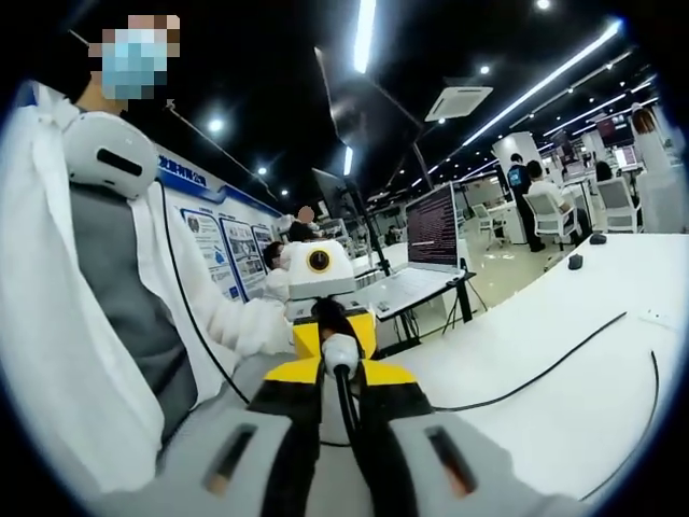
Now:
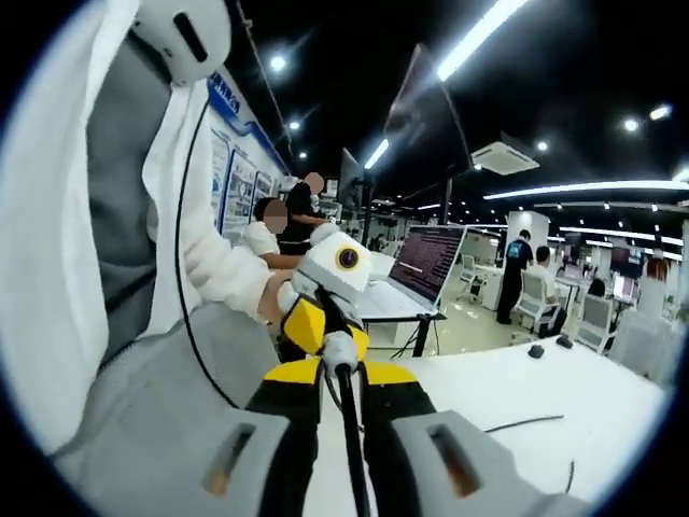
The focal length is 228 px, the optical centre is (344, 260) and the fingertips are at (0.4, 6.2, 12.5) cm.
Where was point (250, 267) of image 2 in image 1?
[267, 313]
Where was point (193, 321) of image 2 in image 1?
[237, 378]
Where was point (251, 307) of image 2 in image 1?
[285, 345]
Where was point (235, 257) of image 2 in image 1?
[250, 311]
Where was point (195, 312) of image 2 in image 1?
[237, 370]
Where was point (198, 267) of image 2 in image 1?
[224, 333]
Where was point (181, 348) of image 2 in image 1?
[237, 403]
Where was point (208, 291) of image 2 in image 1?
[243, 348]
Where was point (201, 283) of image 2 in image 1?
[234, 344]
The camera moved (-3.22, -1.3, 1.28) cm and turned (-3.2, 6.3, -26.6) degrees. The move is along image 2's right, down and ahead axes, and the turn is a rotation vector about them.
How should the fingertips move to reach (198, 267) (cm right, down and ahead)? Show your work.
Match in image 1: (224, 333)
Lens distortion: too large to triangulate
Depth by eye: about 27.7 cm
Right of the camera: about -20.7 cm
Down from the camera: about 1.0 cm
From the fingertips = (right, down, depth) - fingertips = (-20.7, 1.0, 27.7) - (0.4, 6.2, 12.5) = (-21.1, -5.2, 15.2) cm
Would closing now pinch that exact spot? no
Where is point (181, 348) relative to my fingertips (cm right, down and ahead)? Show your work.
Match in image 1: (237, 403)
Lens distortion: large, but it mostly cancels out here
Without the rotation = (237, 403) rotated by (3.2, -6.3, 26.6) degrees = (155, 325)
Disparity in x = 155 - 181 = -26 px
Pixels from centre = 155 - 344 = -189 px
Depth = (focal length * move right - pixels from centre * move ahead) / disparity = (228 * (-3.22) - (-189) * 1.28) / (-26) = (-734.16 - (-241.92)) / (-26) = -492.24 / (-26) = 18.9 cm
Right of the camera: about -17.8 cm
Down from the camera: about 9.6 cm
From the fingertips = (right, down, depth) - fingertips = (-17.8, 9.6, 18.9) - (0.4, 6.2, 12.5) = (-18.2, 3.4, 6.4) cm
Would closing now pinch that exact spot? no
